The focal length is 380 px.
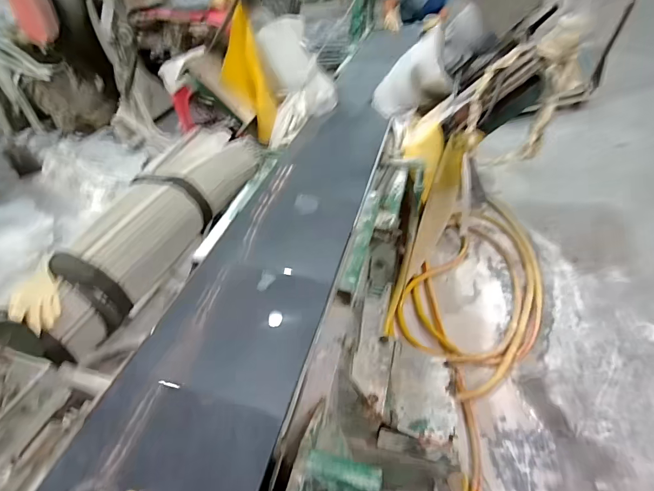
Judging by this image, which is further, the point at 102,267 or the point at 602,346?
the point at 602,346

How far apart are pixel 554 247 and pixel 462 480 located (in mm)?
1394

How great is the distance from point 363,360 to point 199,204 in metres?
0.702

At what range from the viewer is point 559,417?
57.08 inches

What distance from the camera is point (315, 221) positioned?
6.639ft

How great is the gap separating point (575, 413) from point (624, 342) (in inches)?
19.18

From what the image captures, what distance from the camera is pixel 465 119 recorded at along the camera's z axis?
122.3cm

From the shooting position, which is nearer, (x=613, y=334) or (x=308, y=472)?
(x=308, y=472)

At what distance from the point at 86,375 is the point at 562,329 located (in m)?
1.840

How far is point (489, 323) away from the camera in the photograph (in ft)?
5.671

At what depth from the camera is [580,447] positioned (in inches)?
53.85

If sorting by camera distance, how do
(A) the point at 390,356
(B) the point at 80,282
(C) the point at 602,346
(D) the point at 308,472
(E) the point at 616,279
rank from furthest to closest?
(E) the point at 616,279
(C) the point at 602,346
(A) the point at 390,356
(B) the point at 80,282
(D) the point at 308,472

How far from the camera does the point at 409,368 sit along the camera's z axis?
1.106 meters

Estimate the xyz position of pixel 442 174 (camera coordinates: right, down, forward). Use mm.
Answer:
(393, -244, 1358)

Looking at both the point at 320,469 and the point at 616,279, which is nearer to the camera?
the point at 320,469

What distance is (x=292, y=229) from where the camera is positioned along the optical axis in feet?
6.476

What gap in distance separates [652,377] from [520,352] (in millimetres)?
502

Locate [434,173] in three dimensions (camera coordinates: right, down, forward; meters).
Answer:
(0.362, -0.245, 1.343)

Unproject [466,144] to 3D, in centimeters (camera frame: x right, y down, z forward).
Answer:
(44.1, -32.4, 127.1)

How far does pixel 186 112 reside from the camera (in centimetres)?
201.7

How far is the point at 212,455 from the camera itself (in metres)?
0.557

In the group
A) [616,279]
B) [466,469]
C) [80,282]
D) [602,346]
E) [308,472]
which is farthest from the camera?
[616,279]

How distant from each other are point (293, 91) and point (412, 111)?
461 mm
